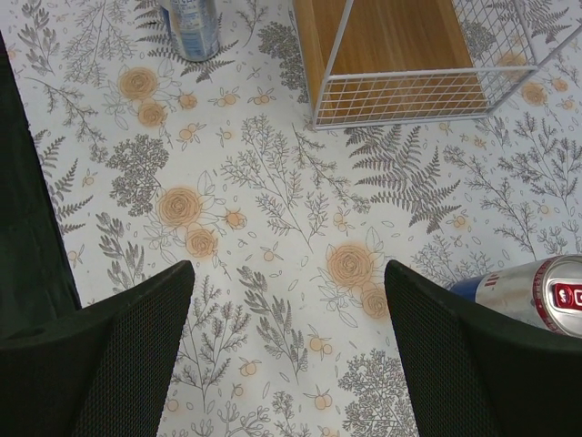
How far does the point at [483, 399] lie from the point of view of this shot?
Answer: 7.3 centimeters
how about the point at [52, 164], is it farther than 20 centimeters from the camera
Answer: yep
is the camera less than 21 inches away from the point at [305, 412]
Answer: yep
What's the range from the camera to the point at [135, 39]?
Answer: 39.0 centimeters
